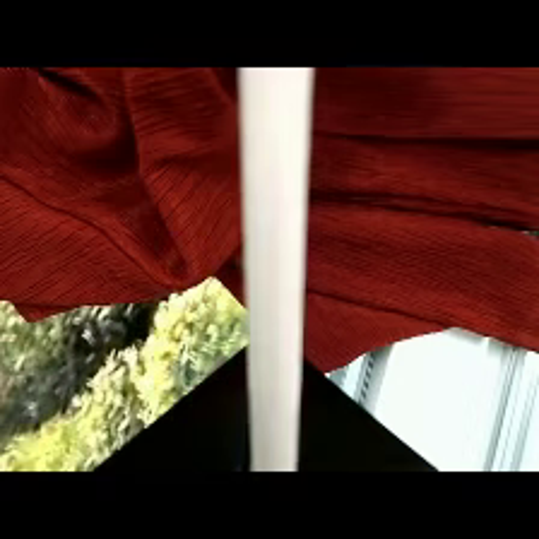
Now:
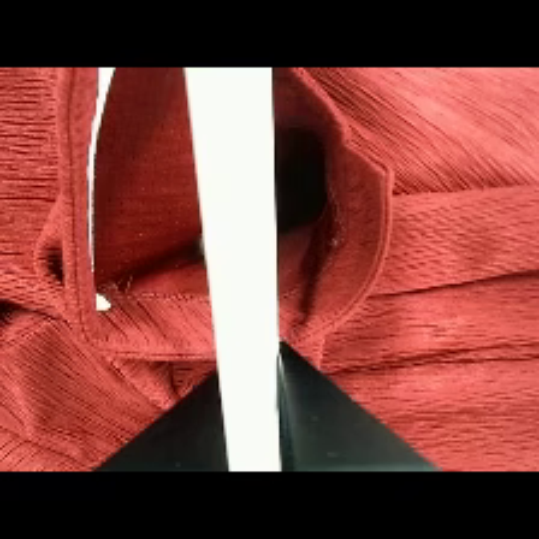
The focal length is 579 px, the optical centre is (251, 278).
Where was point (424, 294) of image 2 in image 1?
[368, 139]
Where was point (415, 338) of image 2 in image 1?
[350, 174]
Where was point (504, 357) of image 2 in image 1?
[422, 206]
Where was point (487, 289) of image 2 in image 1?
[423, 147]
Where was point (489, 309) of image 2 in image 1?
[420, 164]
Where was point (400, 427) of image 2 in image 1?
[320, 245]
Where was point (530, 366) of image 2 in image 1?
[441, 219]
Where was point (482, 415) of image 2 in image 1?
[391, 250]
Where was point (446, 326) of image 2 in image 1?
[380, 170]
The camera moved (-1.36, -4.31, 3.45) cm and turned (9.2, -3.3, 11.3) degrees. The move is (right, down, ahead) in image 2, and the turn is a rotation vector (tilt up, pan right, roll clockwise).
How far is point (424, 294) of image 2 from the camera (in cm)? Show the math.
Match in image 1: (368, 139)
Lens distortion: small
Without the rotation = (368, 139) rotated by (-9.2, 3.3, -11.3) degrees = (379, 210)
Disparity in y = 210 - 294 = -84 px
Pixels from centre = 210 - 278 = -68 px
Depth = (focal length * move down - pixels from centre * move ahead) / disparity = (579 * (-4.31) - (-68) * 3.45) / (-84) = (-2495.49 - (-234.6)) / (-84) = -2260.89 / (-84) = 26.9 cm
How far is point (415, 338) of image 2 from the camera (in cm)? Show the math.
Match in image 1: (350, 174)
Lens distortion: small
Without the rotation = (350, 174) rotated by (-9.2, 3.3, -11.3) degrees = (369, 246)
Disparity in y = 246 - 338 = -92 px
Pixels from centre = 246 - 278 = -32 px
Depth = (focal length * move down - pixels from centre * move ahead) / disparity = (579 * (-4.31) - (-32) * 3.45) / (-92) = (-2495.49 - (-110.4)) / (-92) = -2385.09 / (-92) = 25.9 cm
